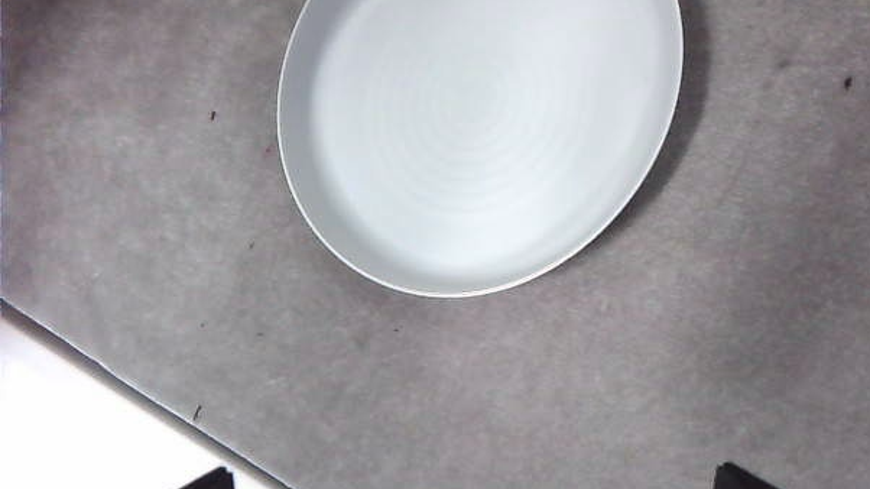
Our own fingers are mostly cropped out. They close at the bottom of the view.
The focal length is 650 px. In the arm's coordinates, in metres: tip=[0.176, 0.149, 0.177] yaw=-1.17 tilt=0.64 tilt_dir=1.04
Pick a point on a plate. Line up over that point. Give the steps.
Plate: pixel (477, 128)
Spot straight below the gripper: (628, 451)
Error right in the image: about -0.062 m
Error up in the image: about 0.143 m
Image right, in the arm's axes = (cos(yaw), sin(yaw)) = (cos(-1.17), sin(-1.17)) = (0.390, -0.921)
Image up, in the arm's axes = (-sin(yaw), cos(yaw)) = (0.921, 0.390)
Move = error right * image right + error up * image up = -0.062 * (0.390, -0.921) + 0.143 * (0.921, 0.390) = (0.108, 0.113) m
New position = tip + move = (0.176, 0.149) + (0.108, 0.113) = (0.284, 0.262) m
Distance to move = sqrt(0.108^2 + 0.113^2) = 0.156 m
Already lined up (within 0.02 m)? 0.156 >= 0.02, so no
